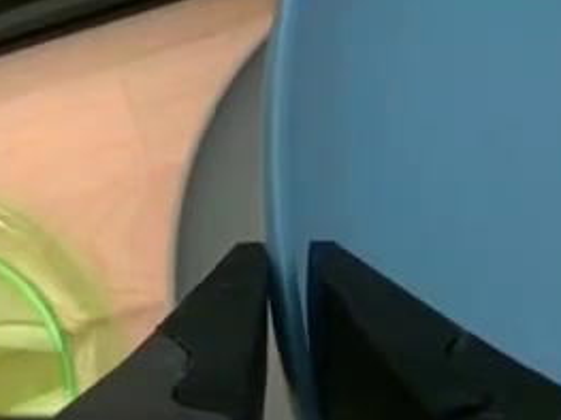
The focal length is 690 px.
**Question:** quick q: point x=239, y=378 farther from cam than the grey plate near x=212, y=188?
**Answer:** no

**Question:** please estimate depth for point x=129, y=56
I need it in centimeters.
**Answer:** ~27.0 centimeters

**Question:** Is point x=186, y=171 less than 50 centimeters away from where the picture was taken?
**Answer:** yes

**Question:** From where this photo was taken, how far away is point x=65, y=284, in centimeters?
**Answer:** ~24.4 centimeters

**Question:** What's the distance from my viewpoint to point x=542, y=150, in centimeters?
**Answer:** ~15.3 centimeters

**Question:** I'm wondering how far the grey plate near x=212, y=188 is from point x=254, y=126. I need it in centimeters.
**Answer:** ~2.9 centimeters

